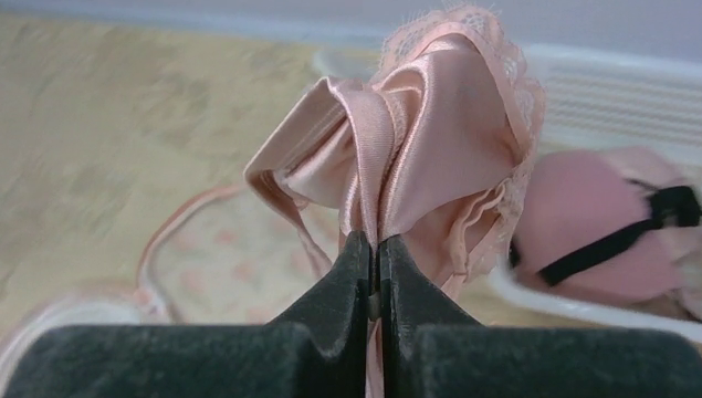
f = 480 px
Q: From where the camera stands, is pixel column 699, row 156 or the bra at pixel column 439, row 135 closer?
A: bra at pixel column 439, row 135
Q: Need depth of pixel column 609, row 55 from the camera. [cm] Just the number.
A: 45.3
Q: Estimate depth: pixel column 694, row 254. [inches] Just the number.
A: 17.8
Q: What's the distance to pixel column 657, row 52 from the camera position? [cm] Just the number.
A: 55.7
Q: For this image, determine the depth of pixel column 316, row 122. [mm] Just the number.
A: 164
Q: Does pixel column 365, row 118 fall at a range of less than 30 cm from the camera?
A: Yes.
